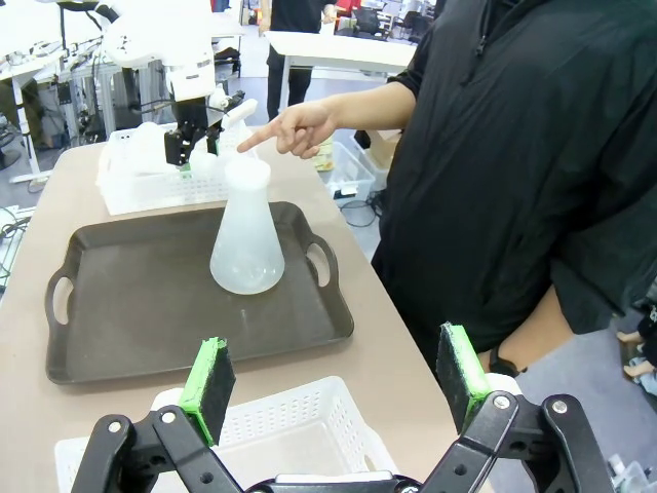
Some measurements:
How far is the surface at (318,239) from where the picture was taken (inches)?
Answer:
Around 21.6 inches
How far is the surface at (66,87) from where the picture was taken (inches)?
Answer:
Around 66.2 inches
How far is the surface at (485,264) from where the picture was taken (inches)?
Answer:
Around 17.0 inches
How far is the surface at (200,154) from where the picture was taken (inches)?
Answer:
Around 26.1 inches
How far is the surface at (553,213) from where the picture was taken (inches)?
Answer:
Around 14.1 inches
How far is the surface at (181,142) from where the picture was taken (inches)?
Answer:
Around 22.6 inches
